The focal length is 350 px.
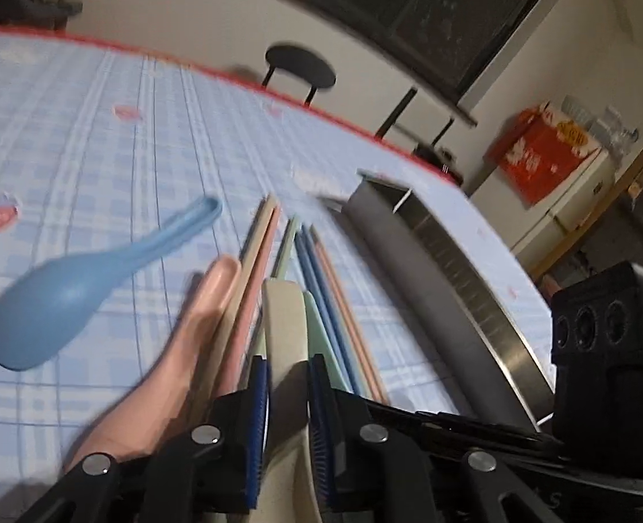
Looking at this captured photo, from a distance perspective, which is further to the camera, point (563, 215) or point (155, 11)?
point (563, 215)

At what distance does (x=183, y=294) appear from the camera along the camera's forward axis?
0.162 meters

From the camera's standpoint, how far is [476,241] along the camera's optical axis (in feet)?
1.884

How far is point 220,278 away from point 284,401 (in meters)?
0.080

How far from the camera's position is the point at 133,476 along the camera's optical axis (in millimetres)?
61

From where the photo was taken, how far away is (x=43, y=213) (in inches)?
5.49

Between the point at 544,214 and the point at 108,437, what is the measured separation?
79.53 inches

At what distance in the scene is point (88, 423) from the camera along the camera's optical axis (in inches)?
3.77

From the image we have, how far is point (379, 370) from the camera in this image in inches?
8.17

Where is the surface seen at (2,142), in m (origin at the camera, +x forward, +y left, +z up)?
(0.146, 0.198, 0.081)

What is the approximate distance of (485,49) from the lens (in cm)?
154.3

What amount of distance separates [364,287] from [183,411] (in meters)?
0.169

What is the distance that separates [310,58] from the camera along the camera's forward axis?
3.279 feet

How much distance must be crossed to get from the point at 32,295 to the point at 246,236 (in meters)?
0.140

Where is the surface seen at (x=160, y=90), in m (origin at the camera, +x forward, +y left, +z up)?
(0.308, 0.160, 0.180)

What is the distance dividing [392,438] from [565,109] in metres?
2.292

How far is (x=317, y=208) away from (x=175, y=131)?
0.459ft

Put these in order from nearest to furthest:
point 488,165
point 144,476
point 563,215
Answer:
point 144,476, point 563,215, point 488,165

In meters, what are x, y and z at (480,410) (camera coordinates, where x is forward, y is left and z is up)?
(0.232, -0.123, -0.110)

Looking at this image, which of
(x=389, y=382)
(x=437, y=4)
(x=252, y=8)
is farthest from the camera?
(x=437, y=4)

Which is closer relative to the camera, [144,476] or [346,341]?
[144,476]

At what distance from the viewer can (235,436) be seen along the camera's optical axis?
77 mm

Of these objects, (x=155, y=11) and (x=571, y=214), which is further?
(x=571, y=214)
